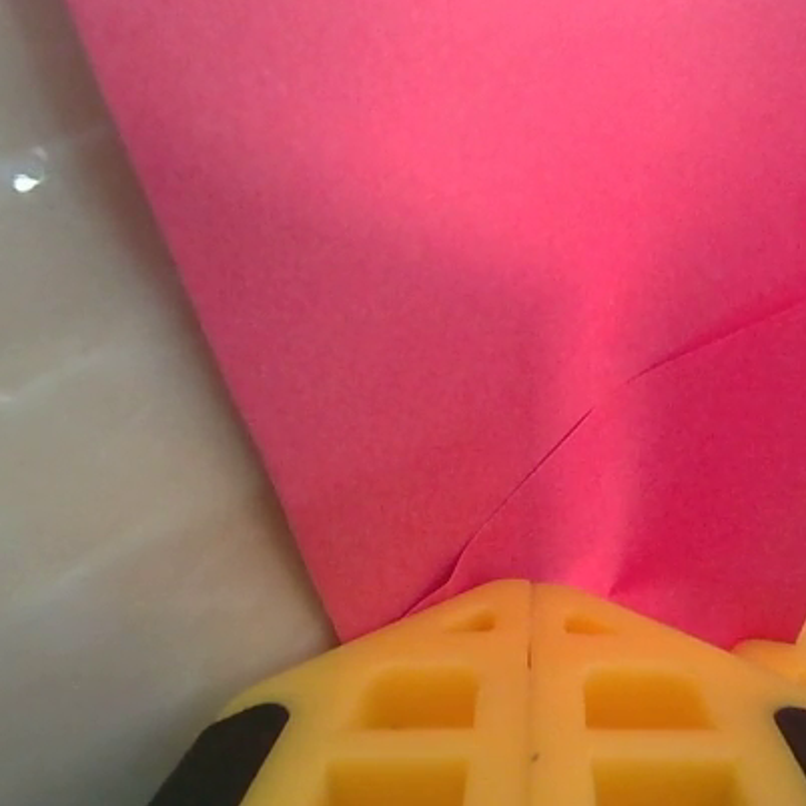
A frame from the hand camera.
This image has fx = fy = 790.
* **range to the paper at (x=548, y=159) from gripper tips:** 0.05 metres
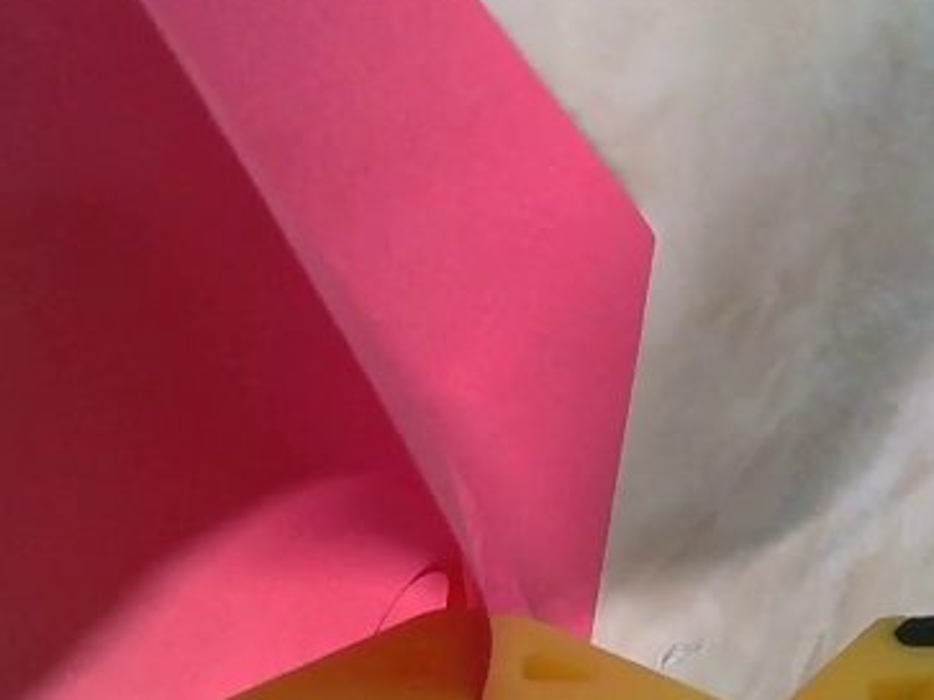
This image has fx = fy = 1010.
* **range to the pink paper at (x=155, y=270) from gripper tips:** 0.05 metres
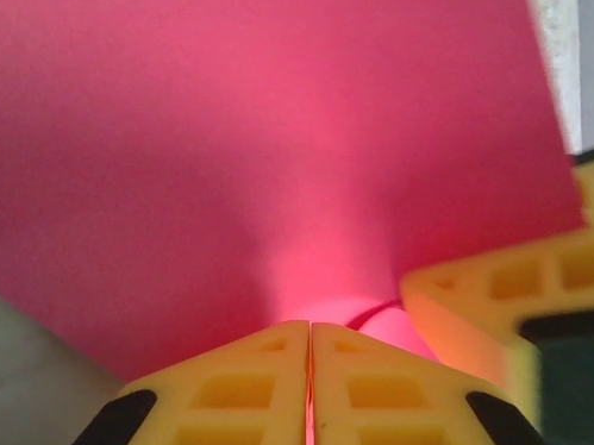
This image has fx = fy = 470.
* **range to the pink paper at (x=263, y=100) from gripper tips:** 0.05 metres
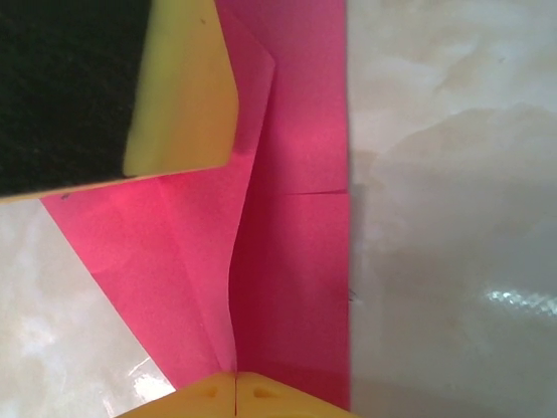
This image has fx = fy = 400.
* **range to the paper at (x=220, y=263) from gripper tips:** 0.03 metres
